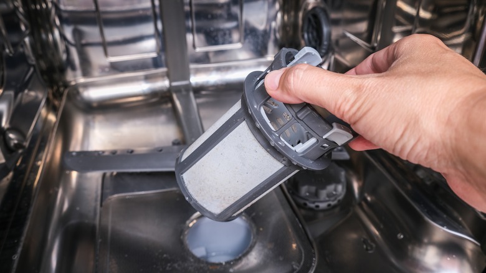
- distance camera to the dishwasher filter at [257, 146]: 381 mm
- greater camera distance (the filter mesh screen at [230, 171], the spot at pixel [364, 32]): The spot at pixel [364, 32]
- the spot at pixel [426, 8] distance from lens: 471 mm
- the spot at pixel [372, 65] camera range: 424 mm
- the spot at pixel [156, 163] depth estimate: 522 mm
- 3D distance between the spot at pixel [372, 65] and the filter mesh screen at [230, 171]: 124 mm
